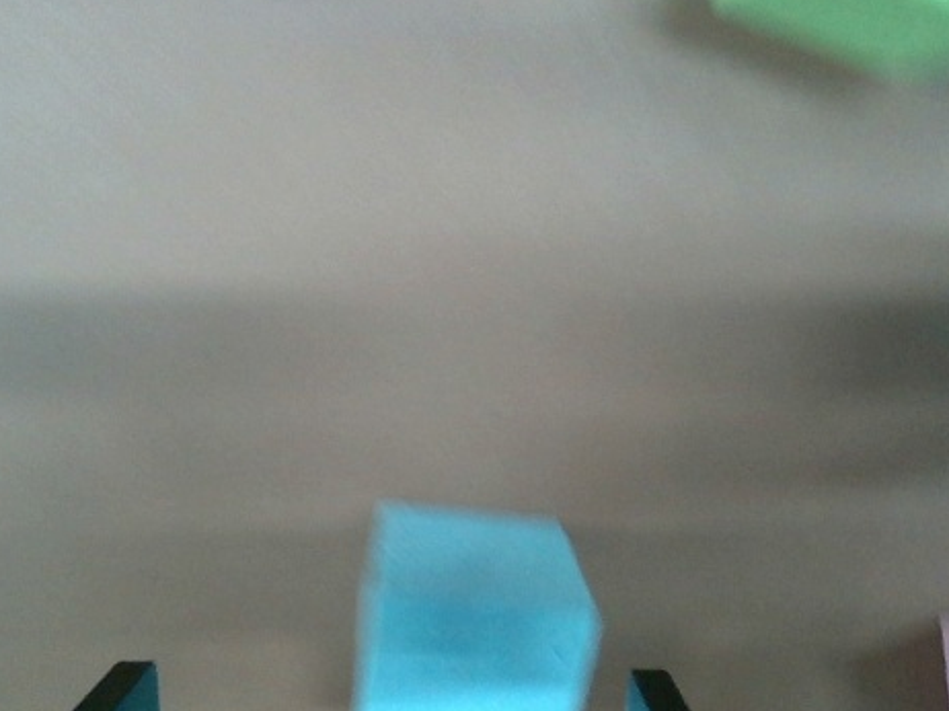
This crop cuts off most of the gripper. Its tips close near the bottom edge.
[request] How far are the tips of the gripper jaws from the blue block @ column 469, row 656?
Options: 118 mm | 73 mm | 45 mm
[reply] 45 mm
